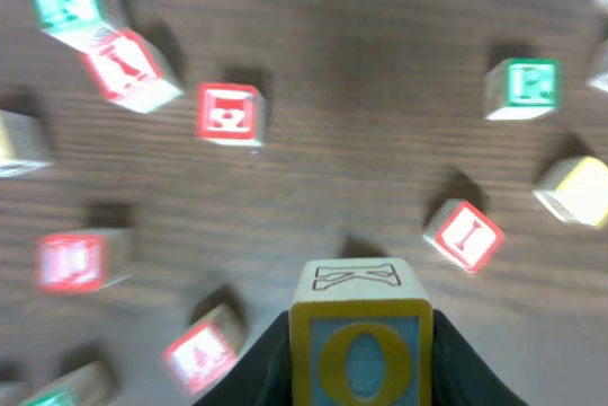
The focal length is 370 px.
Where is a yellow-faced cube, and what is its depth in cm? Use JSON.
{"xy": [359, 317], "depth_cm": 7.2}
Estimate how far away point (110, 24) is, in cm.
19.8
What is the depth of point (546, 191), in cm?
22.4
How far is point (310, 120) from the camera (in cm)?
23.3
